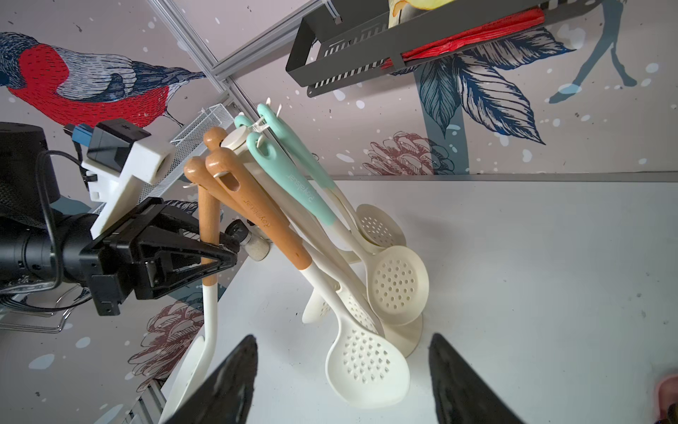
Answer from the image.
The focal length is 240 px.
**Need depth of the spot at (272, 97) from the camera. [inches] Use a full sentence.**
The spot at (272, 97) appears at a camera distance of 28.8 inches.

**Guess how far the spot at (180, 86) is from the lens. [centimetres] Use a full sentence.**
The spot at (180, 86) sits 66.2 centimetres from the camera.

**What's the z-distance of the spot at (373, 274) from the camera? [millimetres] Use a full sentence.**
The distance from the camera to the spot at (373, 274) is 316 millimetres.

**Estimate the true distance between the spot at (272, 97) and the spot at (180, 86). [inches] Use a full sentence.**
The distance separating the spot at (272, 97) and the spot at (180, 86) is roughly 9.7 inches.

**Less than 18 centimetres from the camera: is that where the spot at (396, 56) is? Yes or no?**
no

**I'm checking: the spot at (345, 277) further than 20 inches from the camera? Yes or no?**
no

